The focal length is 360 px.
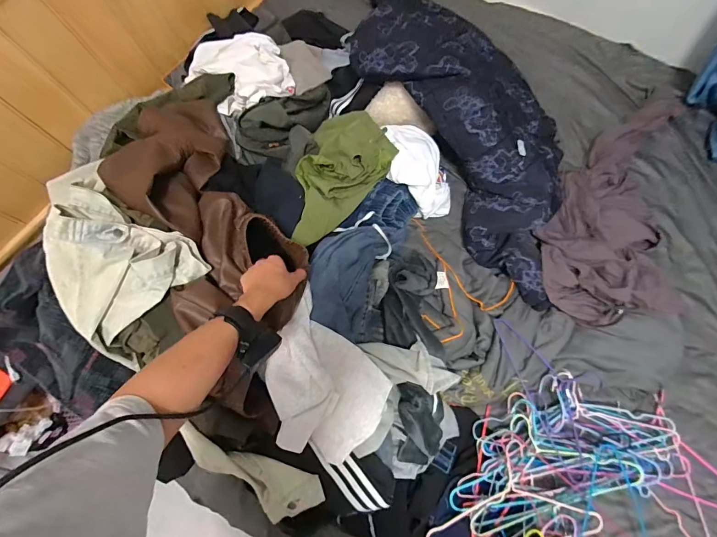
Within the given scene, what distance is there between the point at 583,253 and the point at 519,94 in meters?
0.51

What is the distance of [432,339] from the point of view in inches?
32.09

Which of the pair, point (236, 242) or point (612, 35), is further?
point (612, 35)

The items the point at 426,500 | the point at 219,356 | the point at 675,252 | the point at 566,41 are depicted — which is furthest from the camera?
the point at 566,41

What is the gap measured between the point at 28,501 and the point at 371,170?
0.83 metres

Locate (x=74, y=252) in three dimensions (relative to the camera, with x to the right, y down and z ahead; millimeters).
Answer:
(-516, -30, 657)

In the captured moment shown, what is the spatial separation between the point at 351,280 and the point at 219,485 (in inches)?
24.69

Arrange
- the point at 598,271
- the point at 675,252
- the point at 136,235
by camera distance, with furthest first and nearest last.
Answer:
the point at 675,252 → the point at 598,271 → the point at 136,235

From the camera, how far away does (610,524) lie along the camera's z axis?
81.5 cm

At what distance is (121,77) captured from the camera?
106.9 centimetres

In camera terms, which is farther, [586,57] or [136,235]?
[586,57]

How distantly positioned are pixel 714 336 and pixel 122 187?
143.6 cm

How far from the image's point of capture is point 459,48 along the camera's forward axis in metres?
0.94

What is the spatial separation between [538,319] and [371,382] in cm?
48.9

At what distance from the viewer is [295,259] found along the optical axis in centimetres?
72.0

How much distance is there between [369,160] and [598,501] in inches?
38.42

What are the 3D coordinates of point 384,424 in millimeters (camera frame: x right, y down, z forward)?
(51, 310, 722)

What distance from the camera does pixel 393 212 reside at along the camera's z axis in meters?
0.88

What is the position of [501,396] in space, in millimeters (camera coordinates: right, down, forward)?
(341, 304, 862)

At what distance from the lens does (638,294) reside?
94.5cm

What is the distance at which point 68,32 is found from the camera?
0.92 metres

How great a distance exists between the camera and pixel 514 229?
0.96 metres

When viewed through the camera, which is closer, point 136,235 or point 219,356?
point 219,356
